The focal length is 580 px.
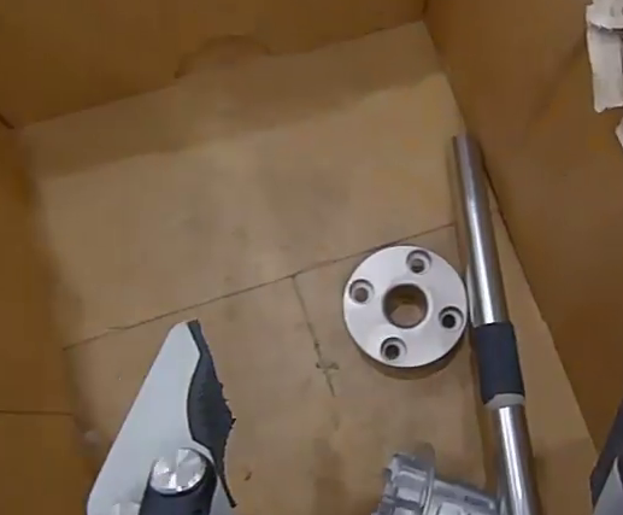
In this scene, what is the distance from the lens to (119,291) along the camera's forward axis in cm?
29.9

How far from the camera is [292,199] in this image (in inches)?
11.93

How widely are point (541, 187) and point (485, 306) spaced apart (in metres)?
0.058

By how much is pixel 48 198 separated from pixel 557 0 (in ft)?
0.818

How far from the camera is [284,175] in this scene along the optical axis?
0.307 meters

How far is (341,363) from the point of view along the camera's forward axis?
278 millimetres

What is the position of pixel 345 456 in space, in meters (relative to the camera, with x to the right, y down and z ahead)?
(0.012, 0.093, 0.266)

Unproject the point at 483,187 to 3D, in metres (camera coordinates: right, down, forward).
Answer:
(0.081, -0.034, 0.283)

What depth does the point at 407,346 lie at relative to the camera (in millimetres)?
261

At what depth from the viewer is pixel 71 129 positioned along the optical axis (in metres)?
0.324

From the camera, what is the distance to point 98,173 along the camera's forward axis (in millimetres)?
316

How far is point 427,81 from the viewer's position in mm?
315

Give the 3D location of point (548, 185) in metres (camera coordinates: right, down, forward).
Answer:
(0.095, -0.030, 0.231)

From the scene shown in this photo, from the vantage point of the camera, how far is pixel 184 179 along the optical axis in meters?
0.311
